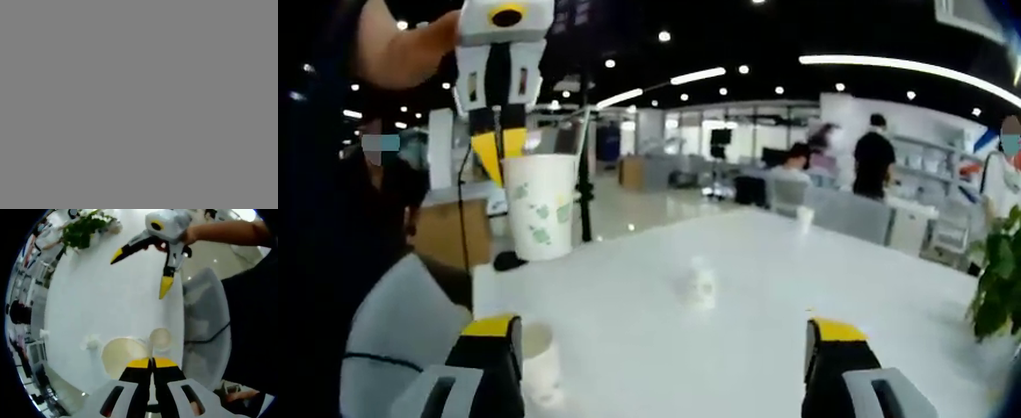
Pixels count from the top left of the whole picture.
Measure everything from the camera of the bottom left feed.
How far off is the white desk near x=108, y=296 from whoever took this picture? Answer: About 43.0 cm.
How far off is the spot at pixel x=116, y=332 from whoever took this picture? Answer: About 39.9 cm.
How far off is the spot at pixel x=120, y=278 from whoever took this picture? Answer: About 43.2 cm.
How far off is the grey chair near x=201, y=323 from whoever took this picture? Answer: About 29.7 cm.
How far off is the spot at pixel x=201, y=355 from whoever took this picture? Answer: About 27.1 cm.
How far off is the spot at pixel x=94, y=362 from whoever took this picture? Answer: About 40.5 cm.
